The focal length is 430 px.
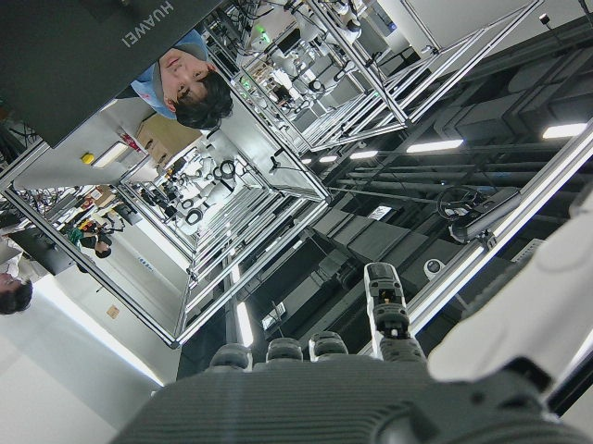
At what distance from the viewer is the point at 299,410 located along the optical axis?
0.08 m

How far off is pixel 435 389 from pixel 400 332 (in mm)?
90

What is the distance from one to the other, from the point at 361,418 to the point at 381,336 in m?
0.09

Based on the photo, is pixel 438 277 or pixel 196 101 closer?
pixel 438 277

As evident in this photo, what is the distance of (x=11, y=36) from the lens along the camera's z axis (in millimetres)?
697

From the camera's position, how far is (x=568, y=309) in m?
0.07

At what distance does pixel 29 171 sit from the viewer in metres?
2.08

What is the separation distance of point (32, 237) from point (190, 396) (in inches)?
103.99

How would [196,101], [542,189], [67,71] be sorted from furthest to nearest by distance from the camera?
1. [196,101]
2. [67,71]
3. [542,189]

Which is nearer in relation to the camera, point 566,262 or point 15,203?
point 566,262

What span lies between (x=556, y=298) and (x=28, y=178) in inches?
98.54

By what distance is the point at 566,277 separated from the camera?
2.72 inches

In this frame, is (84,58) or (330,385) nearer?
(330,385)

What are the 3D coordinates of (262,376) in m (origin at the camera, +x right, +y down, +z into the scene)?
(-0.007, 0.030, 0.085)

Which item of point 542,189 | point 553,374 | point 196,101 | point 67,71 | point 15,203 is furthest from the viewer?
point 15,203

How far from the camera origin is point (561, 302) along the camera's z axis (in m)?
0.07

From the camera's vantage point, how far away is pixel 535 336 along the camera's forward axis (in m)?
0.07

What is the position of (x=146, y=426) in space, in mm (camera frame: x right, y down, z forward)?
(-27, 36, 76)

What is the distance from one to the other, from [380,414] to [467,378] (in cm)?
1.7

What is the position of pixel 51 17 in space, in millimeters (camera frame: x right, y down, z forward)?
(-405, -343, 703)

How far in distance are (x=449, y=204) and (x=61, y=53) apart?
68.2 cm

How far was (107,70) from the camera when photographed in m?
0.73

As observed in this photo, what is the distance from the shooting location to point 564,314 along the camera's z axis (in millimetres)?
68
